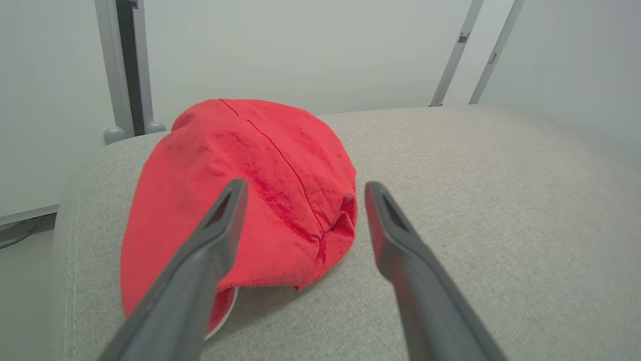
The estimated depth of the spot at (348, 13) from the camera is 0.755 m.
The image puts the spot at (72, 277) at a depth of 0.221 m.
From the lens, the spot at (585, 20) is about 0.811 m away.
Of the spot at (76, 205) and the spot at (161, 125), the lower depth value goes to the spot at (76, 205).
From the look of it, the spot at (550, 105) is 0.933 m from the camera.
